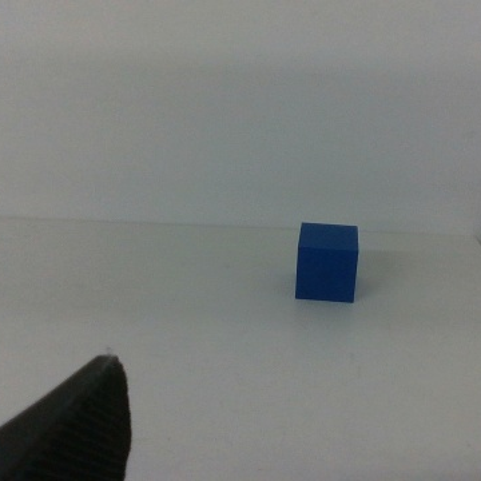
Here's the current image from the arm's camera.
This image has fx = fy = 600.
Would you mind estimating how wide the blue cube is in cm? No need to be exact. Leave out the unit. 5
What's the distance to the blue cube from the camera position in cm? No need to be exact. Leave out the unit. 49
